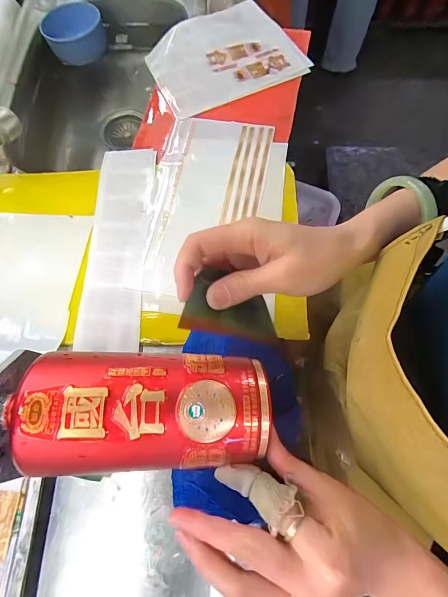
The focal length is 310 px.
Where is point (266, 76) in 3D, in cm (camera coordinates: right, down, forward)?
(6.4, -33.7, 47.0)

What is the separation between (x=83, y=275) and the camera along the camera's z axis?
0.378 meters

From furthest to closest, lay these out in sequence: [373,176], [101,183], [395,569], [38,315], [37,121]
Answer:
[373,176] > [37,121] > [101,183] > [38,315] > [395,569]

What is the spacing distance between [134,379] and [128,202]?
0.275 metres

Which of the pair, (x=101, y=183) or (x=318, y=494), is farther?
(x=101, y=183)

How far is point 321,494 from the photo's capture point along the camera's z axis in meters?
0.220

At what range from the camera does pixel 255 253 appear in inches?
9.18

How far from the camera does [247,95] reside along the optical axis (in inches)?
18.06

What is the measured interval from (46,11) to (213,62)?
0.378 m

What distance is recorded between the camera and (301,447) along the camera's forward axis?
1.194ft

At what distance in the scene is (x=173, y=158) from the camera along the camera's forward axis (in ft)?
1.399

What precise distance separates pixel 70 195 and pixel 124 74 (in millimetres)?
402

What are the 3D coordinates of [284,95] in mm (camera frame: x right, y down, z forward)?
(90, -304, 464)

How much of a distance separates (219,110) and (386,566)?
1.720ft

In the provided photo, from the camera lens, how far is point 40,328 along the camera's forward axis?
14.09 inches

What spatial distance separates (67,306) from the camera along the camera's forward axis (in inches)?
14.61

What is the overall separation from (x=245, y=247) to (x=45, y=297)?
27.5cm

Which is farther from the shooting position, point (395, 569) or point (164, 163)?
point (164, 163)

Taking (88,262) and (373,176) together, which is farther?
(373,176)

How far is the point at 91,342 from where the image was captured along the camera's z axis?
0.345 meters

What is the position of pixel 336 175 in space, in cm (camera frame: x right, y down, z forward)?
(41.3, -45.2, 114.0)

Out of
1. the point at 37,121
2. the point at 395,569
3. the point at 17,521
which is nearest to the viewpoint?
the point at 395,569

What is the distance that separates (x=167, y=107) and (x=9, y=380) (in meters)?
0.420
